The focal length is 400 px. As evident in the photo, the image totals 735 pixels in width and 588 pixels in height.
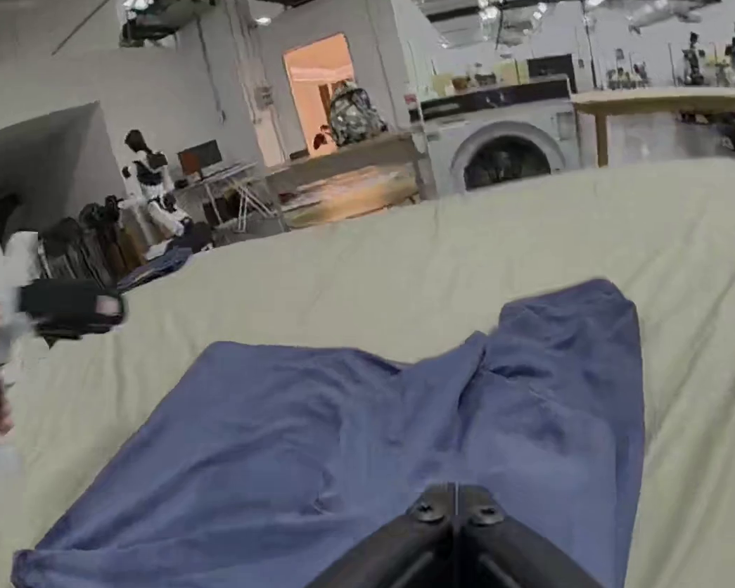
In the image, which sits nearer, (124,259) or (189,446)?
(189,446)

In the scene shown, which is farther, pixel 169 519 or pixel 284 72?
pixel 284 72

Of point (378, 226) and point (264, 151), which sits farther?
point (264, 151)

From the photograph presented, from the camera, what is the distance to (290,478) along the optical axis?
0.34 meters

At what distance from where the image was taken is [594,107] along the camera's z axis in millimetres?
1256

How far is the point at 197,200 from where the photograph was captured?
568.6 cm

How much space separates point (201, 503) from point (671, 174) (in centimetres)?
108.8

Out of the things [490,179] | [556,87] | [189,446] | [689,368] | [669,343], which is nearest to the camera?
[689,368]

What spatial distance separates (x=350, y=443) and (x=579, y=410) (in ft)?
0.67

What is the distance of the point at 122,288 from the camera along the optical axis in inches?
47.55

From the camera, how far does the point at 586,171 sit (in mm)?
915

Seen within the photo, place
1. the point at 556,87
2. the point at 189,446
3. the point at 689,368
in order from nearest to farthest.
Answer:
the point at 689,368, the point at 189,446, the point at 556,87

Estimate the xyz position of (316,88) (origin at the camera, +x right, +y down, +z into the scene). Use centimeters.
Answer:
(-102.3, -354.1, 645.4)

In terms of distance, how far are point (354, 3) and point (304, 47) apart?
1115 mm

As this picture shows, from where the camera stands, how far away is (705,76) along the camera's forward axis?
13.216 ft

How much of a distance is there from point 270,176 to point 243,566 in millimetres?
1755

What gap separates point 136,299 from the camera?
3.533 feet

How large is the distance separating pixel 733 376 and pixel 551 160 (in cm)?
137.8

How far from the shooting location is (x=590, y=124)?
4.388 feet

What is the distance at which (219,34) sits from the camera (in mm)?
5417

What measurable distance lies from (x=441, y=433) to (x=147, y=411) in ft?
1.45

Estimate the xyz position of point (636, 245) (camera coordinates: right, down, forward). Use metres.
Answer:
(0.388, -0.076, 0.492)

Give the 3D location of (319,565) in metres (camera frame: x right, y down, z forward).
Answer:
(-0.046, 0.201, 0.258)
